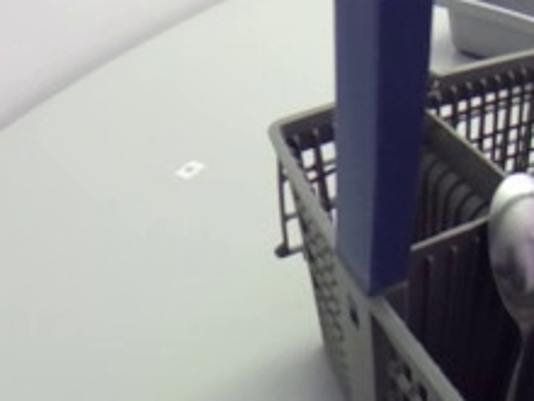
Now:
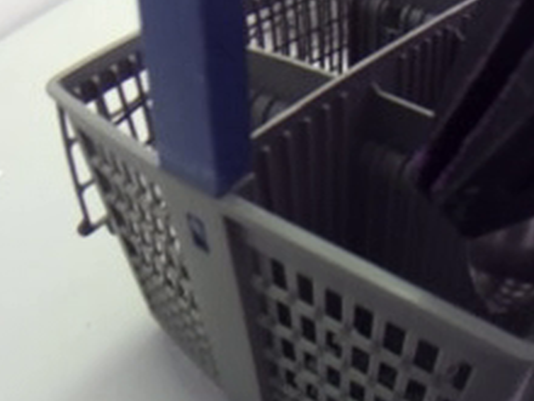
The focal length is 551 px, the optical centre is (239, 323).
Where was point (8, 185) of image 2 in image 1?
[215, 180]
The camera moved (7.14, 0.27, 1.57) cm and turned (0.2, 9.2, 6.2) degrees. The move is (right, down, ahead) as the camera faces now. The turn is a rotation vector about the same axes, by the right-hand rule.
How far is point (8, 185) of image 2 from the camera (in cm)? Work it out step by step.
In image 1: (215, 180)
Lens distortion: too large to triangulate
Estimated depth ≈ 33.9 cm
